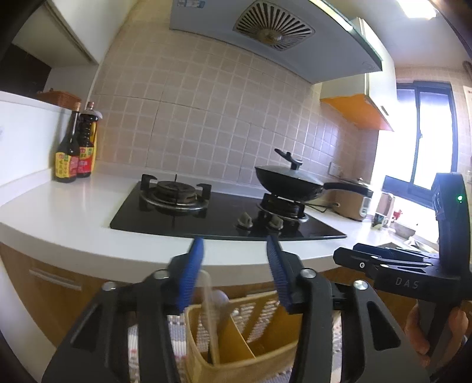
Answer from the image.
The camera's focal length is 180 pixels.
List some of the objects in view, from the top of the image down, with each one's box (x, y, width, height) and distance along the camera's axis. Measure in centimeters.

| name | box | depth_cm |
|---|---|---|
| white wall cabinet | [320, 18, 77, 112] | 69.1 |
| dark sauce bottle | [77, 102, 22, 76] | 45.7 |
| black wok | [255, 149, 110, 53] | 58.0 |
| black gas stove | [110, 174, 237, 66] | 45.9 |
| rice cooker | [332, 179, 41, 42] | 93.3 |

